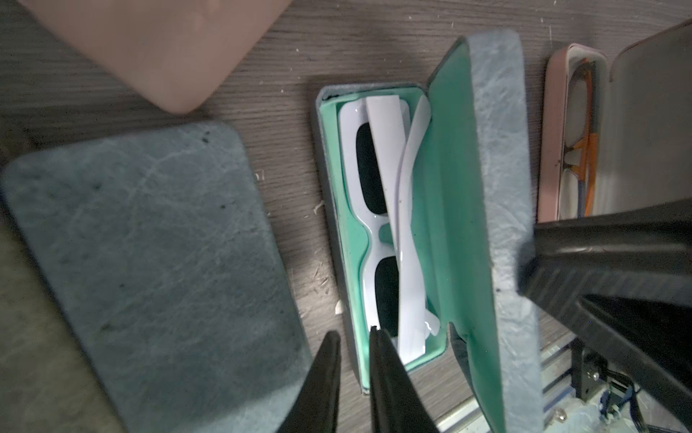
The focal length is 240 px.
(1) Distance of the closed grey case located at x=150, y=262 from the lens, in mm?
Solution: about 77 millimetres
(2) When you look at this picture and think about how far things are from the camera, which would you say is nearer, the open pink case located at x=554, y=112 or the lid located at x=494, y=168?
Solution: the lid
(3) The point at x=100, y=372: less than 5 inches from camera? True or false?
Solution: true
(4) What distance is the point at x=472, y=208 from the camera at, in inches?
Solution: about 3.7 inches
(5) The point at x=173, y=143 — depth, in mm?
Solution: about 77 millimetres
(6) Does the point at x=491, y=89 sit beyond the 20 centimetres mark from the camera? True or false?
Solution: false
